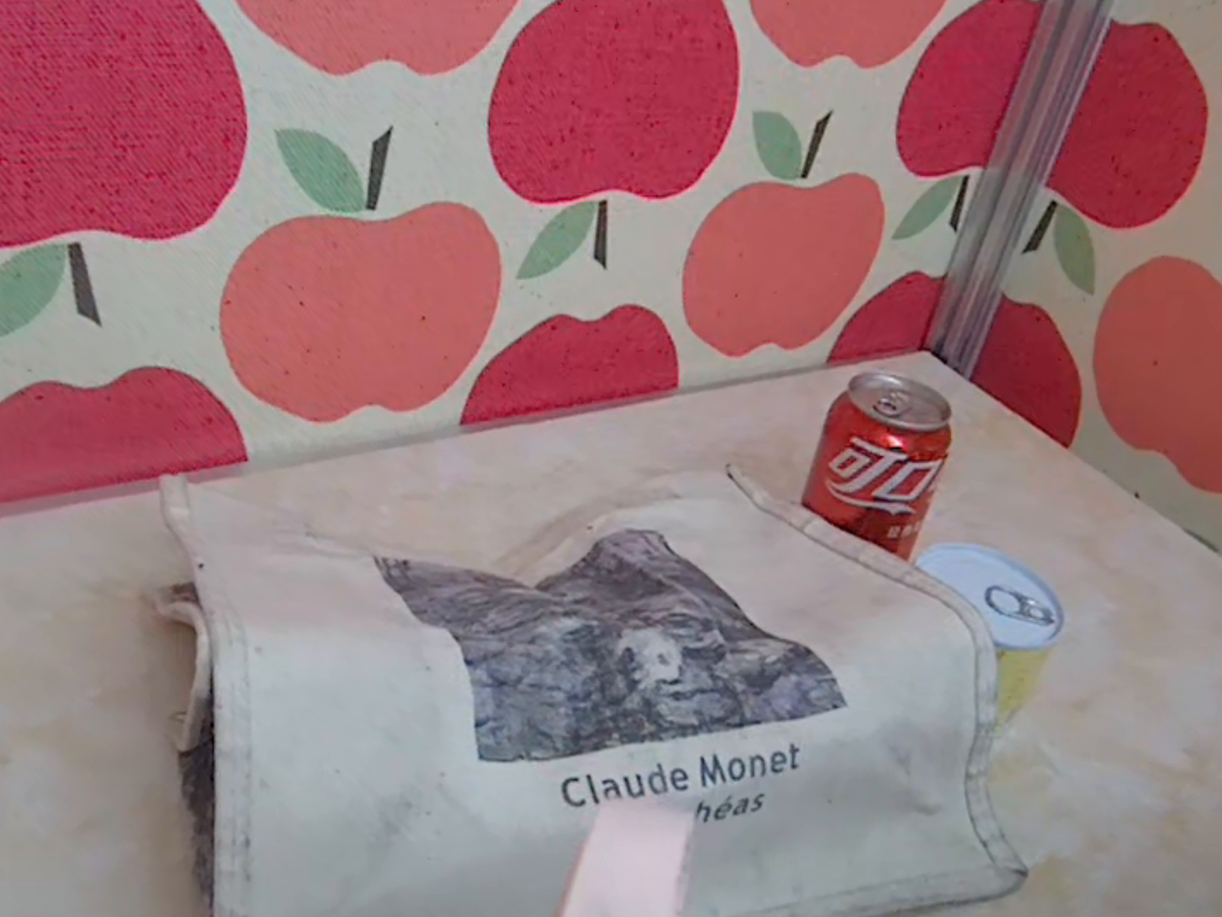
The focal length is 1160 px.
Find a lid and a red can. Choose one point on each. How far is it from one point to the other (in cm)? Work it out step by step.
Lid: pixel (981, 572), depth: about 59.7 cm
Red can: pixel (889, 427), depth: about 59.5 cm
Gap across the image: about 8.5 cm
Depth gap = 59.7 - 59.5 = 0.2 cm
Distance = sqrt(gap across the image^2 + depth gap^2) = sqrt(8.5^2 + 0.2^2) = 8.5 cm
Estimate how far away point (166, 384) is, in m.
0.684
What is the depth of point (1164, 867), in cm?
54.1
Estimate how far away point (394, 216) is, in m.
0.702
